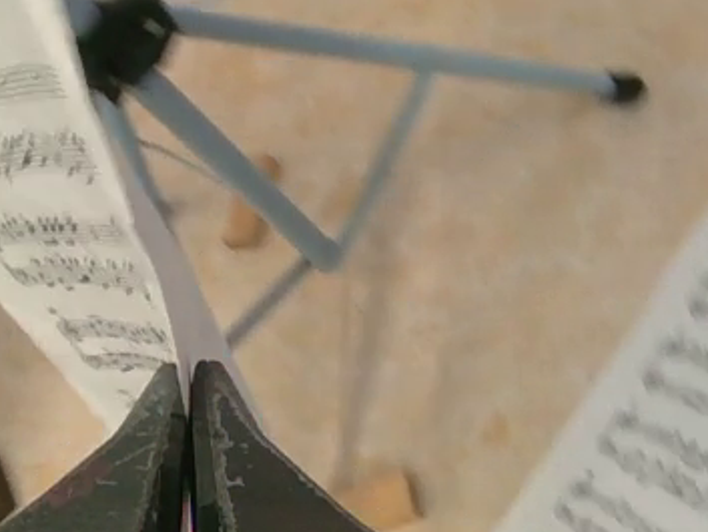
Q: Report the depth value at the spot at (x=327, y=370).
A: about 22.3 inches
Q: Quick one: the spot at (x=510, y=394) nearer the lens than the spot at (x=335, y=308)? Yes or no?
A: yes
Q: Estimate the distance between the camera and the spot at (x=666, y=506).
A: about 17.5 inches
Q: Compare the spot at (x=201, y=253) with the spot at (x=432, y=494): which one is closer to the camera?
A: the spot at (x=432, y=494)
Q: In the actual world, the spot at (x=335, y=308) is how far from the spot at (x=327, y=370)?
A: about 1.7 inches
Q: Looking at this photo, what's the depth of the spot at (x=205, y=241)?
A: about 26.6 inches
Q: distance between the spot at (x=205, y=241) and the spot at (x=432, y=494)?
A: about 11.0 inches
